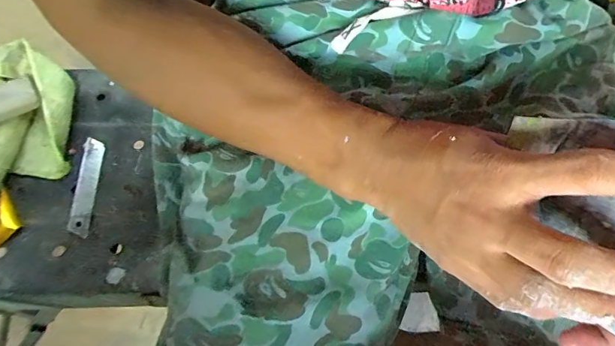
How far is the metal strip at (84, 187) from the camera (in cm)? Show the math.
Endpoints: (96, 139), (76, 235)
Physical size ≈ 9.8 cm
Size in pixels = √((96 - 76)² + (235 - 139)²) = 98 px
Focal length ≈ 420 px
Distance = focal length · physical size / size in pixels = 420 · 9.8 / 98 = 42.0 cm
